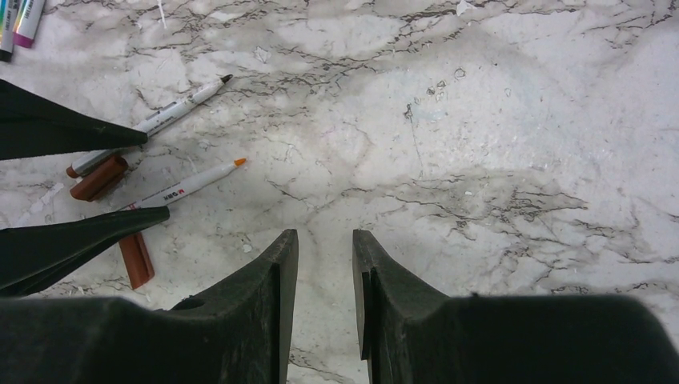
Input: distance from camera to the surface at (487, 33)? Round it. Answer in a sentence.
Output: The depth is 19 cm.
Input: What is the distance between the camera and the surface at (451, 74)? Round it. Answer in a sentence.
Output: It's roughly 20 cm from the lens.
Input: Taking depth into account, what's the distance between the surface at (205, 280) and the surface at (487, 33)? Round it. Tell me briefly.
Output: Straight line: 23 cm.
Input: Work out how far the surface at (617, 194) is from the camera's viewpoint. Round it. Answer in a sentence.
Output: The surface at (617, 194) sits about 19 cm away.
